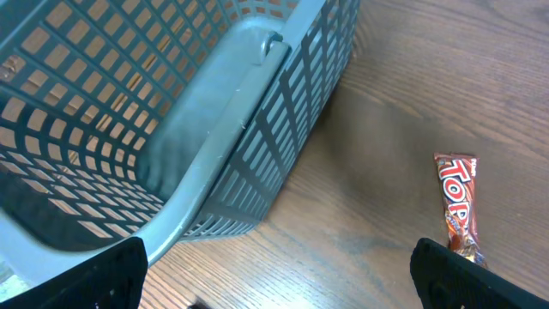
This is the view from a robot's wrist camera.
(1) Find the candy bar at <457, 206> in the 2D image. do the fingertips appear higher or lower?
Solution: lower
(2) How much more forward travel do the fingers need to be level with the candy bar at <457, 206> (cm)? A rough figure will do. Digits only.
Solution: 20
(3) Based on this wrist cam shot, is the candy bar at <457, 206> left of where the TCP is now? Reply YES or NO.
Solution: NO
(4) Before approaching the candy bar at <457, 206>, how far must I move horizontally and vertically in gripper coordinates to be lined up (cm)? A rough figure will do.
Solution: 22 to the right, 13 down
